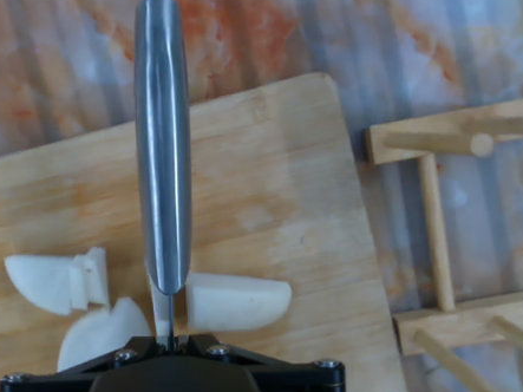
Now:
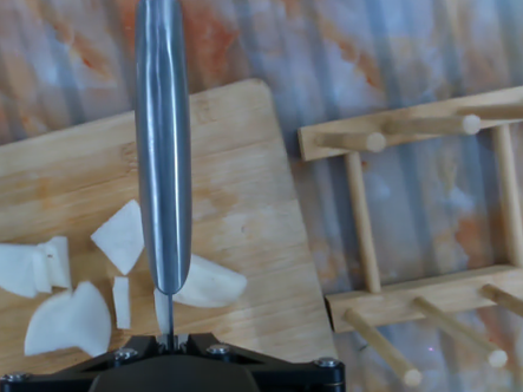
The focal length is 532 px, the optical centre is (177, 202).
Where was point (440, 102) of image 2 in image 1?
out of view
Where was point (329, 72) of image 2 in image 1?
[400, 65]
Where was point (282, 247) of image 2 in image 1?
[347, 261]
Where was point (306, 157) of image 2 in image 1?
[375, 160]
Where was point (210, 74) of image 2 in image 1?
[266, 68]
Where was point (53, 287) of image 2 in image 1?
[90, 303]
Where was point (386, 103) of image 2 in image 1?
[465, 100]
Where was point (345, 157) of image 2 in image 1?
[419, 160]
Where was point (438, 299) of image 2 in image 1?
[519, 318]
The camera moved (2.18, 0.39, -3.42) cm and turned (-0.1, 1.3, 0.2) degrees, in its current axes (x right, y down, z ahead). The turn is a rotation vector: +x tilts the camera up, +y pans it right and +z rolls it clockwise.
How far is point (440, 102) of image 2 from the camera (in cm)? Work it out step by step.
Same point in image 1: out of view, so can't triangulate
Estimated depth: about 33.5 cm
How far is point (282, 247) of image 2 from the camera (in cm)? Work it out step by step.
Same point in image 1: (347, 261)
Lens distortion: small
Without the rotation = (347, 261) rotated by (0.1, -1.3, -0.2) degrees = (334, 259)
Parallax in x = 334 - 282 = 52 px
Pixels from centre = 334 - 177 = 157 px
Depth = (focal length * move right - pixels from centre * move ahead) / parallax = (532 * 2.18 - 157 * (-3.42)) / 52 = (1159.76 - (-536.94)) / 52 = 1696.7 / 52 = 32.6 cm
